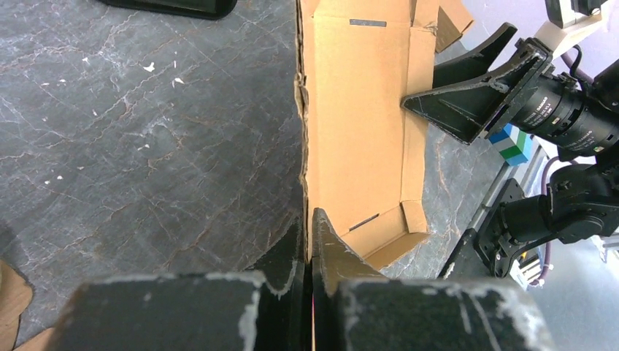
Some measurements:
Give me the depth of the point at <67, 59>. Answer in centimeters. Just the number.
24.3

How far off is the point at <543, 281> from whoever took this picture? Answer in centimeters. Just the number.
48.9

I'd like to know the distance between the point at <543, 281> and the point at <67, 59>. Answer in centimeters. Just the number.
65.5

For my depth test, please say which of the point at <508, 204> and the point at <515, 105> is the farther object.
point at <508, 204>

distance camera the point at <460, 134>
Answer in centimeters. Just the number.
32.0

